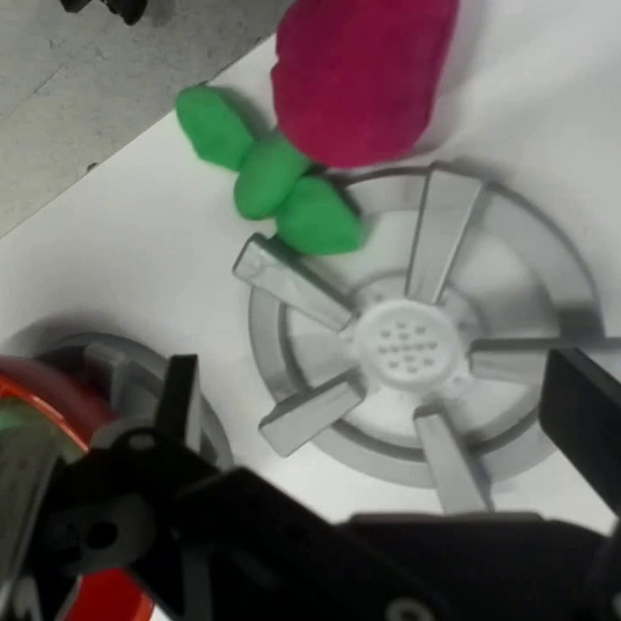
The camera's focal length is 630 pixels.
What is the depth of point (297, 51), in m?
0.20
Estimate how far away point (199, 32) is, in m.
0.72
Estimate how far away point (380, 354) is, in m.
0.25
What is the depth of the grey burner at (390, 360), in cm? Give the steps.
True size ≈ 13.9 cm
Endpoints: (263, 433), (575, 255)
Size in pixels = √((575 - 263)² + (433 - 255)²) = 359 px
Depth = focal length × true size / size in pixels = 630 × 13.9 / 359 = 24.4 cm
